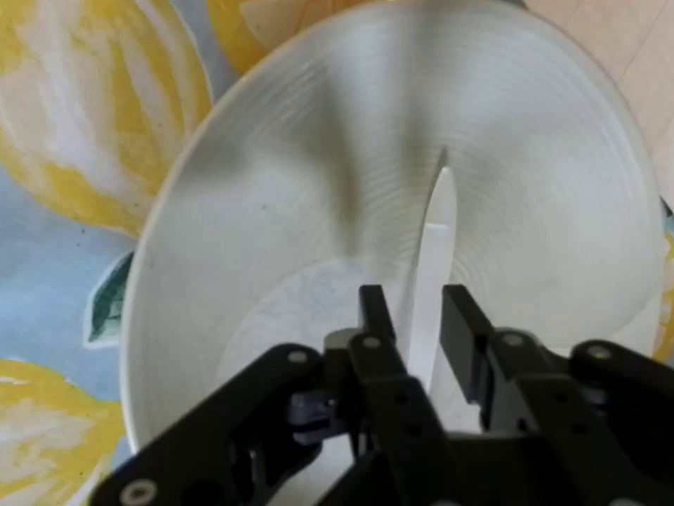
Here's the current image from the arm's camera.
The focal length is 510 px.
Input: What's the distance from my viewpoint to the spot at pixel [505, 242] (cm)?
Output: about 21.4 cm
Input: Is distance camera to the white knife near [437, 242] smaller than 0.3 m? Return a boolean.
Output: true
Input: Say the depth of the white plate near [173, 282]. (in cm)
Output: about 14.4 cm
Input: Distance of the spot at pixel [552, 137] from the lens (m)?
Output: about 0.203 m
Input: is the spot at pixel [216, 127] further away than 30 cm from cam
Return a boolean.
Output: false
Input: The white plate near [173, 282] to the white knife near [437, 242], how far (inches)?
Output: about 4.0 in
